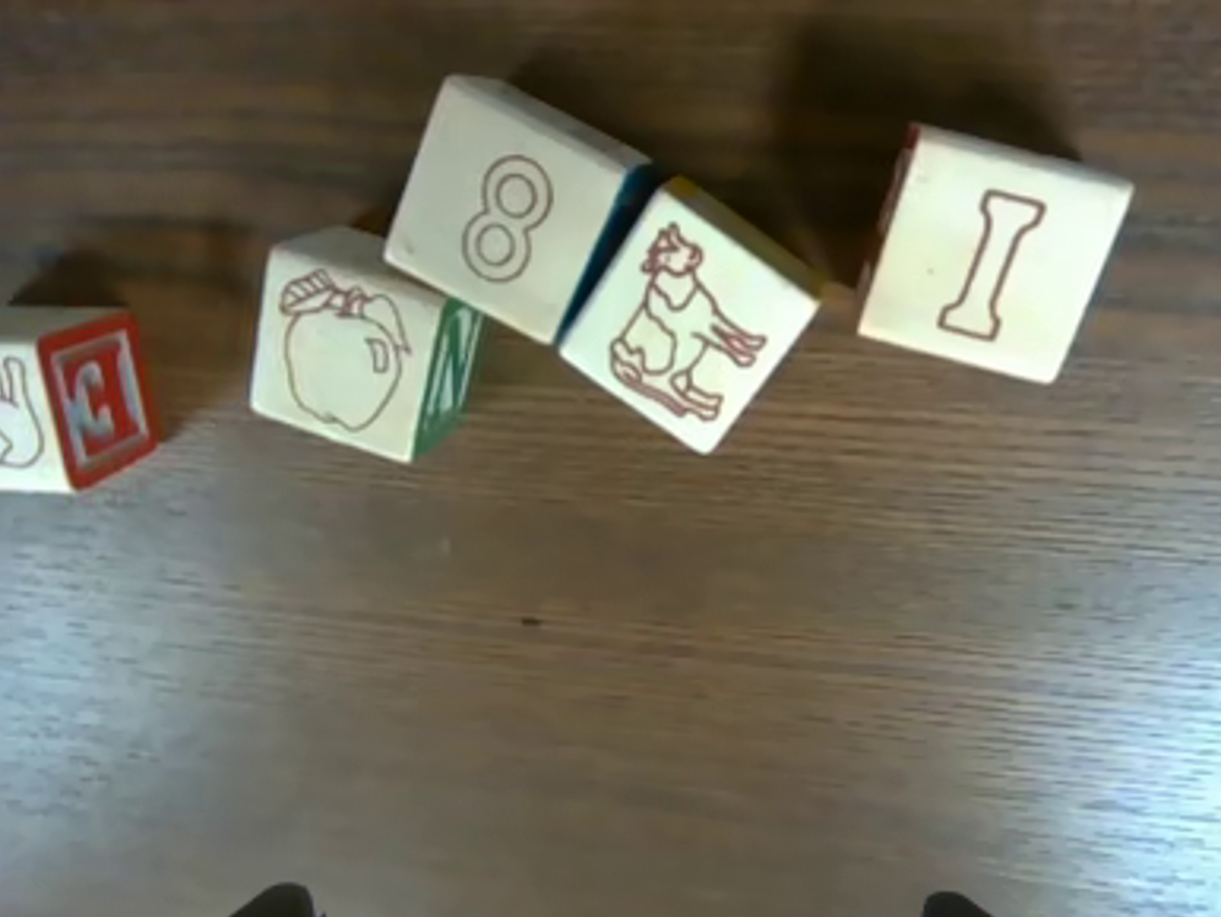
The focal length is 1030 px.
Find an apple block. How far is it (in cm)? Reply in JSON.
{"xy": [359, 343], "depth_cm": 17.1}
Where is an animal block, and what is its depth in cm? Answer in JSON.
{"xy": [691, 317], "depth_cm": 15.9}
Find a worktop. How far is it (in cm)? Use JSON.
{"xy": [624, 697], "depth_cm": 22.4}
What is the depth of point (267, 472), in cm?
21.9
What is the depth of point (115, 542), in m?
0.233
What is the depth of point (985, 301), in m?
0.150
